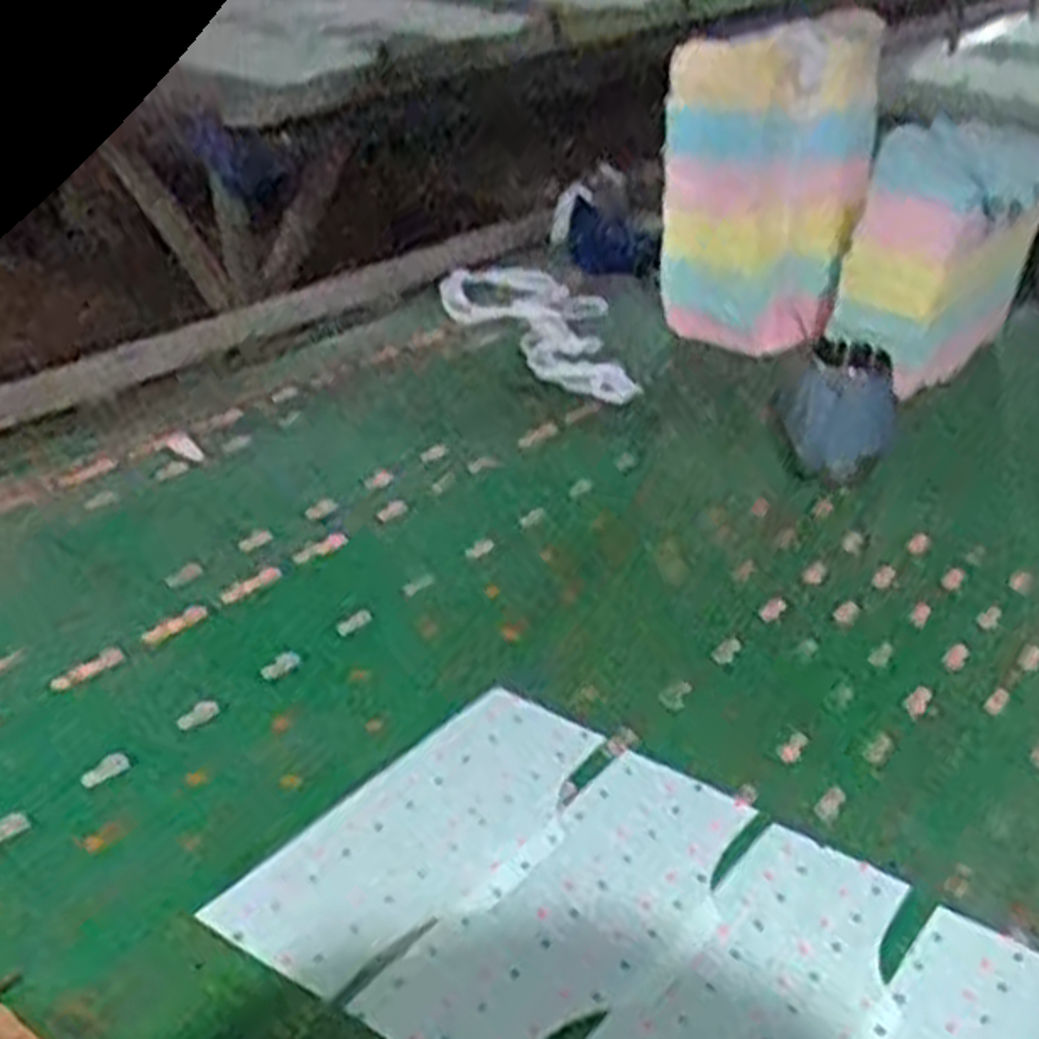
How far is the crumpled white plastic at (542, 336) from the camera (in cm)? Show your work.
Edges: (439, 295), (641, 388)
Real size ≈ 26.6 cm
Apparent size = √((641 - 439)² + (388 - 295)²) = 222 px
Focal length ≈ 1290 px
Depth = focal length × real size / apparent size = 1290 × 26.6 / 222 = 154.6 cm
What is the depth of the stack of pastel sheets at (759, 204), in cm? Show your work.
Edges: (779, 23), (750, 356)
Real size ≈ 37.6 cm
Apparent size = √((779 - 750)² + (356 - 23)²) = 334 px
Depth = focal length × real size / apparent size = 1290 × 37.6 / 334 = 145.2 cm
